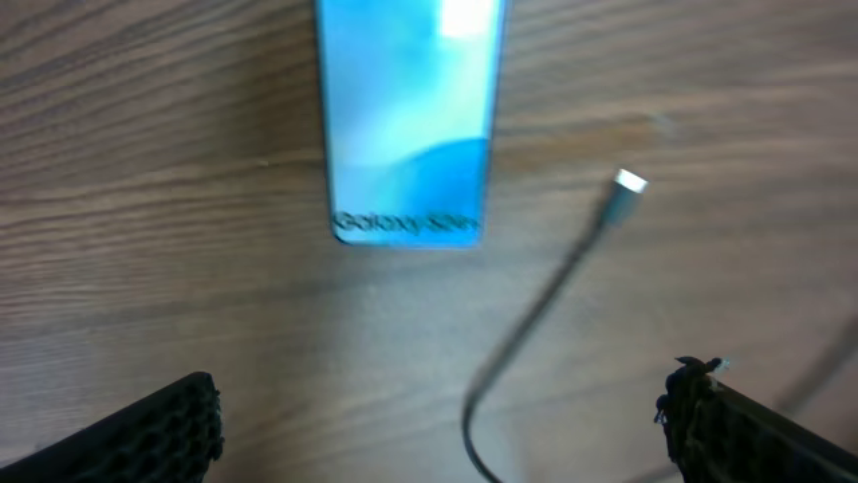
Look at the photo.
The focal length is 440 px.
Q: how far to strafe and how far to raise or lower to aim at the slim dark-bezelled blue-screened phone at (409, 51)
(in cm) Leave out the unit. Use signs: + is right and up.
A: [-0.8, 6.4]
Q: What is the forward (approach-axis) distance from the jaw tips to the slim dark-bezelled blue-screened phone at (409, 51)? (in cm) Leave out the unit.
A: 12.5
